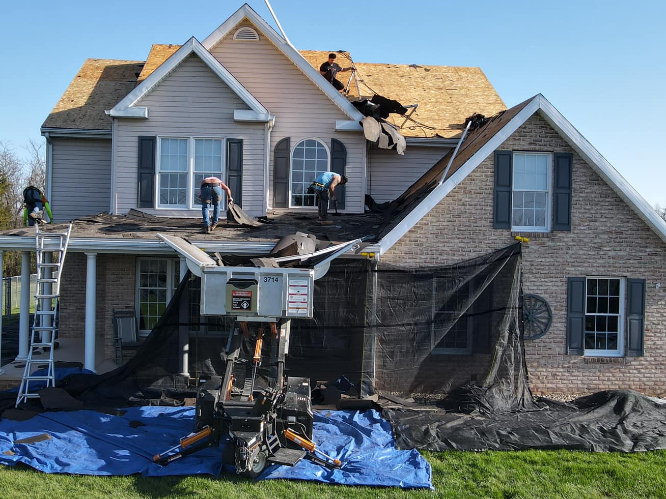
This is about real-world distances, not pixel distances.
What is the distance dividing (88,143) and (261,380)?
28.9 ft

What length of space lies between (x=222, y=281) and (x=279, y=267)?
2.95 feet

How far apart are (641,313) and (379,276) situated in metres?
5.15

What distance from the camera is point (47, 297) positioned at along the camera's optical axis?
11.2 metres

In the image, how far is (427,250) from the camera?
463 inches

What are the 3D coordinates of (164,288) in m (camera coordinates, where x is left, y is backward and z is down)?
(3.65, -13.84, 0.84)

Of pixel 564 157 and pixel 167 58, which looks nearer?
pixel 564 157

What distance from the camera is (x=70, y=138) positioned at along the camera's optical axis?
1496 cm

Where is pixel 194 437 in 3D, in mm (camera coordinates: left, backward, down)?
(1609, -7472, 2177)

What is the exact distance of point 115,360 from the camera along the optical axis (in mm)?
13134

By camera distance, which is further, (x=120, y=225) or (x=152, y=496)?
(x=120, y=225)

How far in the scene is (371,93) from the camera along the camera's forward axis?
56.1 feet

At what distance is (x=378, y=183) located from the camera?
1589 cm

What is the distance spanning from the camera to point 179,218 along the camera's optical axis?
539 inches

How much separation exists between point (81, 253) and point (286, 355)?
6.31 m

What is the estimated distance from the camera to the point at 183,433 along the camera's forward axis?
348 inches

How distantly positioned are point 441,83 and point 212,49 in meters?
6.86

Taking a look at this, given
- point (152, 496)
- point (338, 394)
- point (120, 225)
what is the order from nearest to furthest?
1. point (152, 496)
2. point (338, 394)
3. point (120, 225)

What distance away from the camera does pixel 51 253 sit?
1232 cm

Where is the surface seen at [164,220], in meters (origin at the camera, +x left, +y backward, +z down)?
(3.53, -13.36, -0.61)

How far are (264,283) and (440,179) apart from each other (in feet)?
19.0

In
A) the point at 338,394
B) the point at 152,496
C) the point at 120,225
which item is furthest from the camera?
the point at 120,225

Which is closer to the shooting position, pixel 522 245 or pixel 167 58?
pixel 522 245
